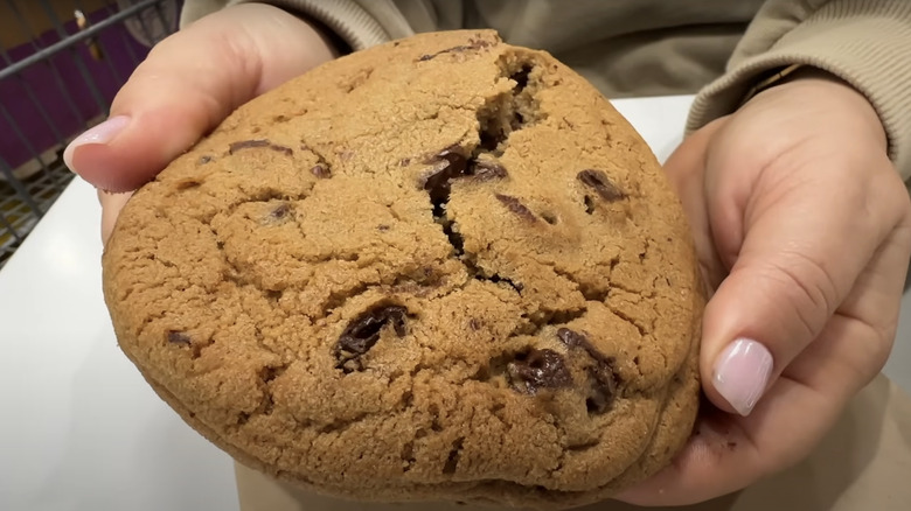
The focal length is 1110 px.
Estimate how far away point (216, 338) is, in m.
0.275
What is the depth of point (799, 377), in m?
0.340
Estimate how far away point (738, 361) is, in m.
0.293
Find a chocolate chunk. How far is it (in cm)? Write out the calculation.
Location: (595, 371)
Edge pixels: (568, 328), (610, 405)
Span in the image = sqrt((610 - 568)^2 + (405 - 328)^2) = 88 px
Real span: about 2.2 cm
Depth = focal length * real span / span in the image = 1110 * 2.2 / 88 = 27.8 cm
